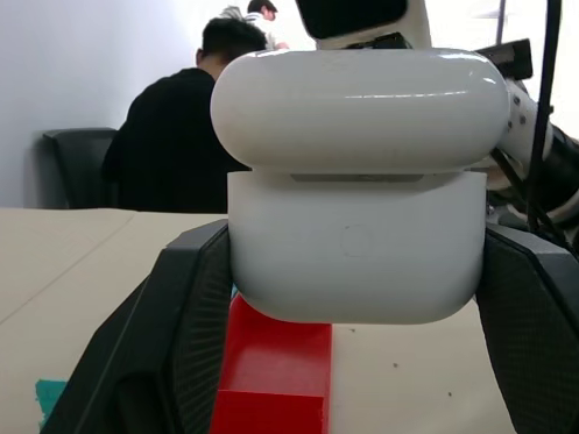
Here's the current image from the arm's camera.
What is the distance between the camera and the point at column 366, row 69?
~0.076 metres
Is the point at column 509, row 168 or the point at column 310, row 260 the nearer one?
the point at column 310, row 260
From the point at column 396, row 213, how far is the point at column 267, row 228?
~0.024 metres
